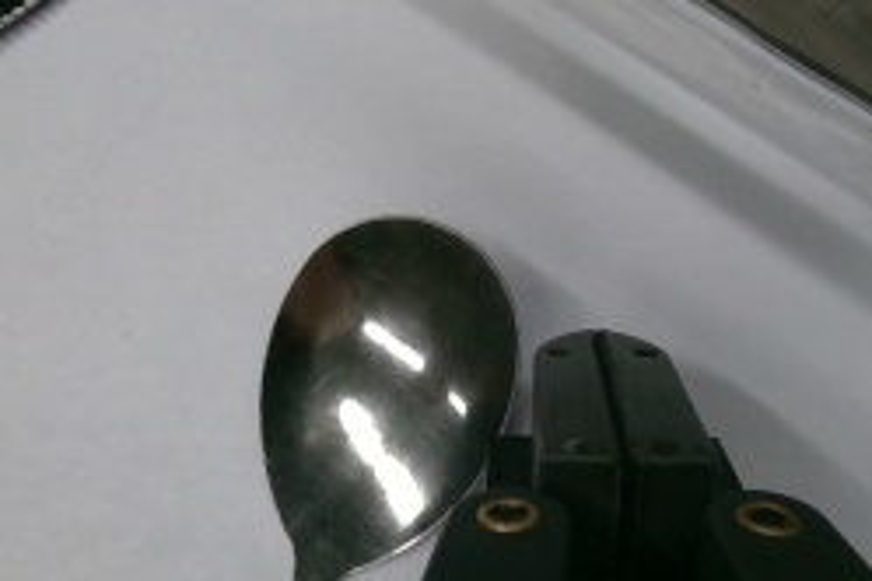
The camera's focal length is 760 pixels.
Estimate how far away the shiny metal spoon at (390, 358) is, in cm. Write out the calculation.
Physical span ~ 4.6 cm
Edge pixels: (390, 222), (390, 554)
Span in pixels = 554 - 222 = 332 px
Distance from the camera = focal length * physical span / span in pixels = 760 * 4.6 / 332 = 10.5 cm
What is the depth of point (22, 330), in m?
0.123
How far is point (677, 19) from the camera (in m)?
0.133
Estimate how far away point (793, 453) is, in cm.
11.0
